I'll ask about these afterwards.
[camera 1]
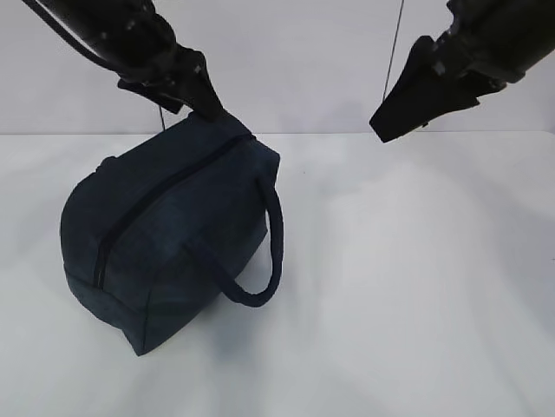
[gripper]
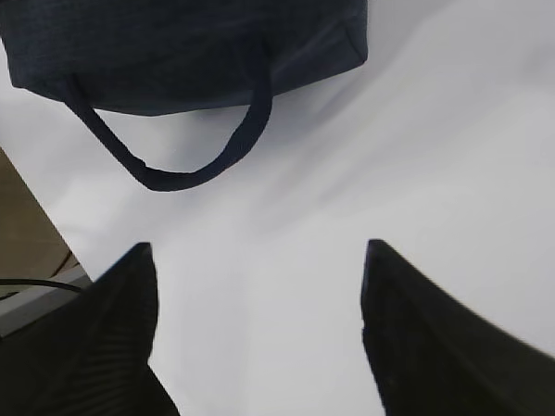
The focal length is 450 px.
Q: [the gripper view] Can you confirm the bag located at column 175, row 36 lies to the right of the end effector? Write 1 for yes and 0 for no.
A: 0
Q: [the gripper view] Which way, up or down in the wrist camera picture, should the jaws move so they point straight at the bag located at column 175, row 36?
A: That's a move up.
